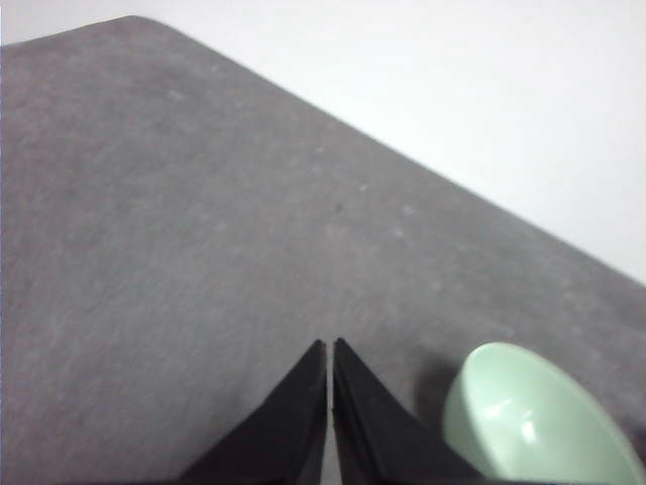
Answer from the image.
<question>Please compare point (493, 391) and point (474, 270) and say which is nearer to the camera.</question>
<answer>Point (493, 391)</answer>
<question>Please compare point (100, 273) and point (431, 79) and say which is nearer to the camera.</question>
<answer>Point (100, 273)</answer>
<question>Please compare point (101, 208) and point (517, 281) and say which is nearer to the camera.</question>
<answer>Point (101, 208)</answer>
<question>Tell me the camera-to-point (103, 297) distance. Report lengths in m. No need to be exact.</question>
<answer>0.26 meters</answer>
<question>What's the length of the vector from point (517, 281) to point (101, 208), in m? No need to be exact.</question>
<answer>0.47 meters</answer>
